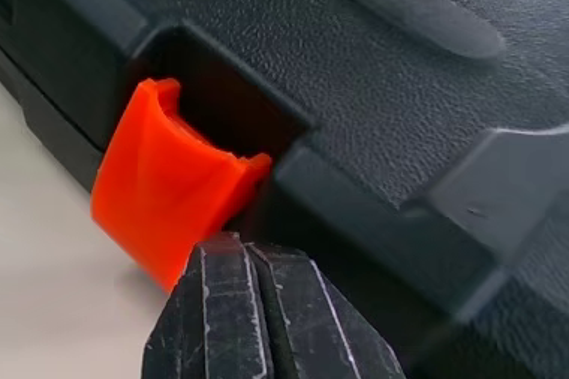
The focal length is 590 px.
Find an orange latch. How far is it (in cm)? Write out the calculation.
Pixel: (168, 189)
Edges: (112, 137), (222, 227)
Apparent size = sqrt((222 - 112)^2 + (227 - 137)^2) = 142 px
True size ≈ 2.7 cm
Depth = focal length * true size / apparent size = 590 * 2.7 / 142 = 11.2 cm
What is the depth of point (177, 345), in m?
0.07
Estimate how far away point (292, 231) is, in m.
0.10
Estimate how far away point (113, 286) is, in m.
0.14
